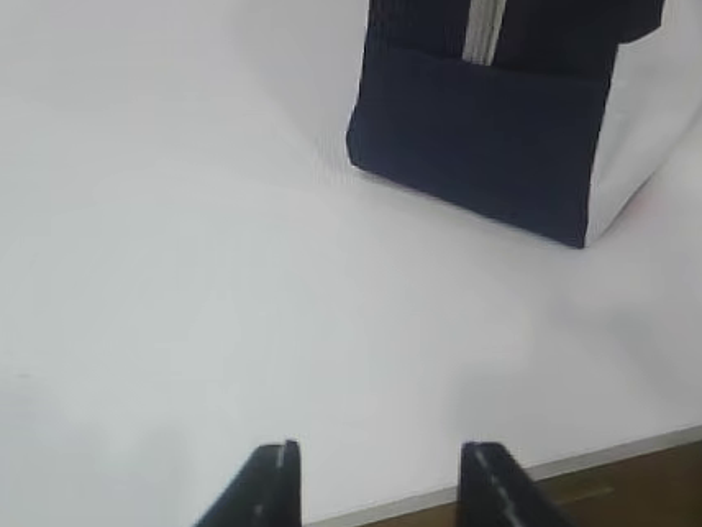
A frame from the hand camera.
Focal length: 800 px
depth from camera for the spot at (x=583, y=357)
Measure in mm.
361
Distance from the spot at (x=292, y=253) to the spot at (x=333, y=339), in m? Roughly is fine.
0.06
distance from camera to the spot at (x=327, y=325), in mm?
383
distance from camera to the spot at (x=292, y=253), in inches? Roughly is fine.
16
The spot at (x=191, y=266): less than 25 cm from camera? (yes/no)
No
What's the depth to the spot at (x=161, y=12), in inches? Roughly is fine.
21
